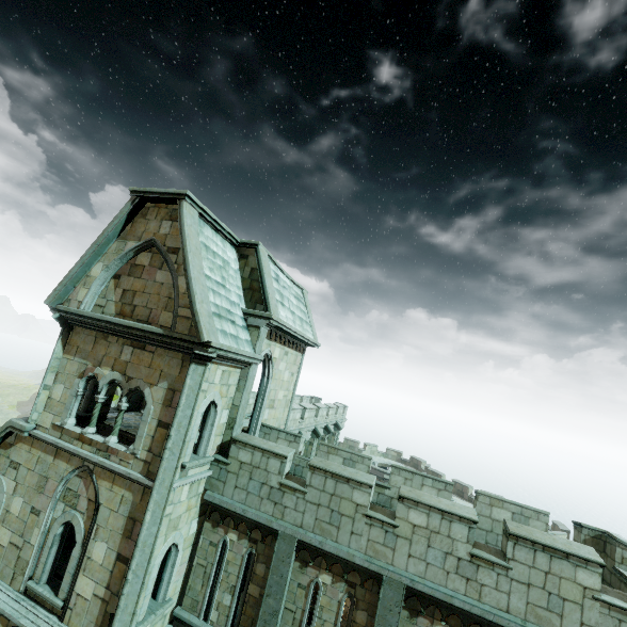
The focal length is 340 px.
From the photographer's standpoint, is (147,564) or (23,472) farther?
(23,472)

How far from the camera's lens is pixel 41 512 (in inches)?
405

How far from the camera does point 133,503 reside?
9.51 meters

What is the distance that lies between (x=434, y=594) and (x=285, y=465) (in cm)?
517

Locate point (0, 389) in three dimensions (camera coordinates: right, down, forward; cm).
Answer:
(-7178, 1751, 7626)

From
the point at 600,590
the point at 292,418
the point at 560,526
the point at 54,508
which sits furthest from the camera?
the point at 560,526

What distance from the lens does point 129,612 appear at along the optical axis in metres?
8.81

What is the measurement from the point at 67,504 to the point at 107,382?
3.79 meters

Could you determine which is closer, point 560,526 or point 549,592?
point 549,592

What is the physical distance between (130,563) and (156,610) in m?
2.43

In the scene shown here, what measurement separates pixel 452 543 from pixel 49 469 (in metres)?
12.2

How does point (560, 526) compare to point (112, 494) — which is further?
point (560, 526)

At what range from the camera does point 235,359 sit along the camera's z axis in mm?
11308

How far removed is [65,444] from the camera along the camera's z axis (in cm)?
1054

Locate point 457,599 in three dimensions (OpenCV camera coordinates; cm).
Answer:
(371, 740, 882)

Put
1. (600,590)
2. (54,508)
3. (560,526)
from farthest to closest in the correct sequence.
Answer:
(560,526) > (54,508) > (600,590)

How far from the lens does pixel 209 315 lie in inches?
397

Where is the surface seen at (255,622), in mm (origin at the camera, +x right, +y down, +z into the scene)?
(-1776, 9345, 10186)

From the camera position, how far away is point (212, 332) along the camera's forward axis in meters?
9.83

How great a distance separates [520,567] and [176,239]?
43.6ft

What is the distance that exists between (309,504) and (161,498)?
4.29m

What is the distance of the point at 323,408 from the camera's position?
25.0 meters

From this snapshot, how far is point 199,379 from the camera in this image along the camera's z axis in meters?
9.97
